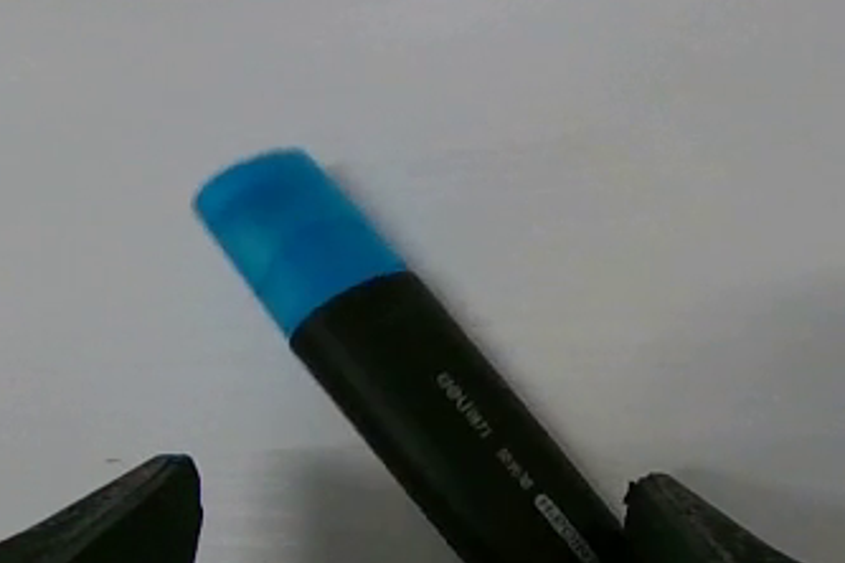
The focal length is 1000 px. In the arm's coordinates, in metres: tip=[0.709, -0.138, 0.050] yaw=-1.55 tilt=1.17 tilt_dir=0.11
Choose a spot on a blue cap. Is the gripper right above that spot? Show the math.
Blue cap: at (290, 229)
Where the gripper would land: (418, 497)
Gap right in the image ≈ -0.022 m
Gap up in the image ≈ 0.045 m
Image right, in the arm's axes = (cos(yaw), sin(yaw)) = (cos(-1.55), sin(-1.55)) = (0.021, -1.000)
Image up, in the arm's axes = (-sin(yaw), cos(yaw)) = (1.000, 0.021)
Move = gap right × image right + gap up × image up = -0.022 × (0.021, -1.000) + 0.045 × (1.000, 0.021) = (0.045, 0.023) m
Goal = tip + move = (0.709, -0.138) + (0.045, 0.023) = (0.754, -0.115) m
Length of the move = √(0.045² + 0.023²) = 0.051 m
Lined up (within 0.02 m)? 0.051 ≥ 0.02, so no
